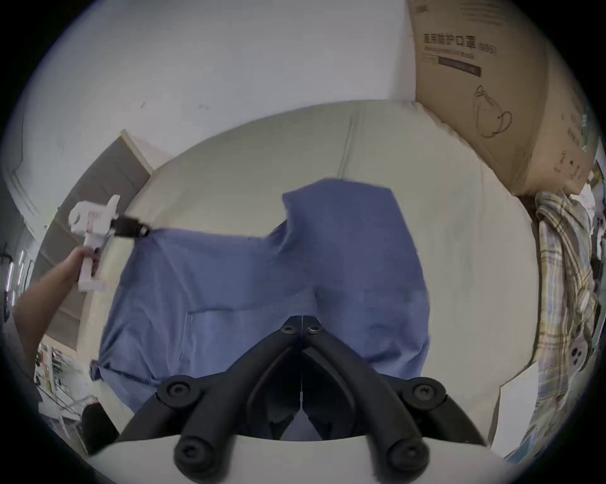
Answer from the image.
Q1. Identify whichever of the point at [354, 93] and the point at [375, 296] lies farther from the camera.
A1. Given the point at [354, 93] and the point at [375, 296], the farther one from the lens is the point at [354, 93].

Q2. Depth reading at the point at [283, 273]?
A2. In this image, the depth of the point at [283, 273] is roughly 8.1in.

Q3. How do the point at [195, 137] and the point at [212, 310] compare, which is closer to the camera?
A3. From the camera's viewpoint, the closer of the point at [195, 137] and the point at [212, 310] is the point at [212, 310].

